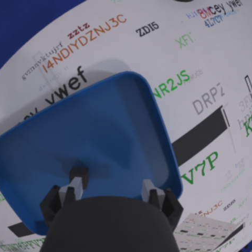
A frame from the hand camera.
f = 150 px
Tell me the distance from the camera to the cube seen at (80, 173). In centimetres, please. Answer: 15.6 cm.
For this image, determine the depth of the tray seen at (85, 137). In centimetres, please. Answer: 16.8 cm.
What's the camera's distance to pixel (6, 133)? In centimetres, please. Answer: 13.7 cm.
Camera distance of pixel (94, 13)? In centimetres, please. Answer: 14.6 cm.
